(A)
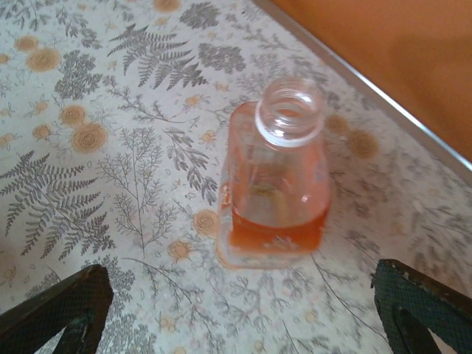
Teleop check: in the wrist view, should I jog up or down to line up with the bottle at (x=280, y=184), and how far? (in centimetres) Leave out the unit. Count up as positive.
+0.4
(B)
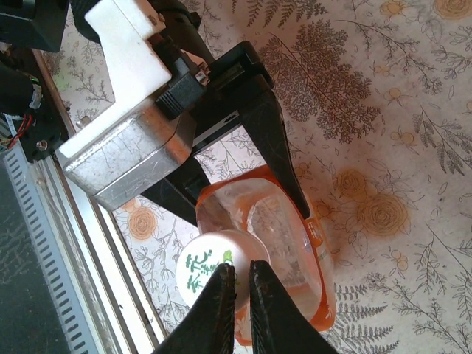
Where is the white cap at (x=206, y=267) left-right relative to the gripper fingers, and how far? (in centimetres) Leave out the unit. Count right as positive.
-1.2
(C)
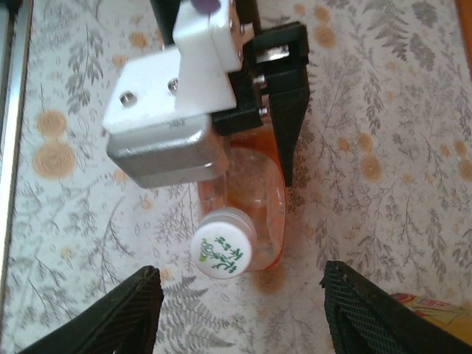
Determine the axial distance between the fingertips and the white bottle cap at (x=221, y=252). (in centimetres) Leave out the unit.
3.1
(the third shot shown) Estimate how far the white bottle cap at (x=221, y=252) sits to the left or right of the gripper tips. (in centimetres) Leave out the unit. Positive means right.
-0.9
